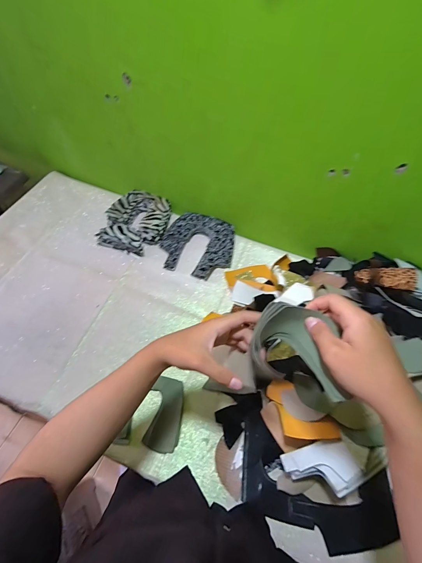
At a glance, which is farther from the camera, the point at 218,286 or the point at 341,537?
the point at 218,286

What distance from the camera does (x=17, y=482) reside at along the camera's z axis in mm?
272

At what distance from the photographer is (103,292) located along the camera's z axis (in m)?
0.687

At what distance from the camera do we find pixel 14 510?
251 millimetres

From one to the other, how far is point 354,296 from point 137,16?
26.23 inches

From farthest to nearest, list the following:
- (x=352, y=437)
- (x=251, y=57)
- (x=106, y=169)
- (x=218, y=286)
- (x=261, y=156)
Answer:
(x=106, y=169) → (x=218, y=286) → (x=261, y=156) → (x=251, y=57) → (x=352, y=437)

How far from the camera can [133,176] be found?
2.653 feet

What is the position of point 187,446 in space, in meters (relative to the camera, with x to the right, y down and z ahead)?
(-0.046, 0.316, 0.525)

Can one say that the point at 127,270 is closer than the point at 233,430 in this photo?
No

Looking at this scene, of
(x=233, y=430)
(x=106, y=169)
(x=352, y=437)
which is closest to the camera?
(x=352, y=437)

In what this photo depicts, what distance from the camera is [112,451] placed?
0.501m

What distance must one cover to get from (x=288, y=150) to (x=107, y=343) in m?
0.571

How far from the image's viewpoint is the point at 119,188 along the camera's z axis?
34.93 inches

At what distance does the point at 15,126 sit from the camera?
2.814 feet

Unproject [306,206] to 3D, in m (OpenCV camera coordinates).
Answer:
(0.226, -0.179, 0.651)

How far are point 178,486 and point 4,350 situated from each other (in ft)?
1.528

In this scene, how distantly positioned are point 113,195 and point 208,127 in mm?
427

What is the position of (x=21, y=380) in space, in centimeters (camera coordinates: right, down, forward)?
(-39.4, 20.6, 57.1)

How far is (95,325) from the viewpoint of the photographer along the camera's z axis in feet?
2.115

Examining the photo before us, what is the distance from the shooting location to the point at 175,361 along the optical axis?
0.318 metres

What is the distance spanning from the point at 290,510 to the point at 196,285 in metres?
0.482

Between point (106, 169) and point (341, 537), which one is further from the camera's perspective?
point (106, 169)

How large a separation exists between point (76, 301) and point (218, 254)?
1.231ft
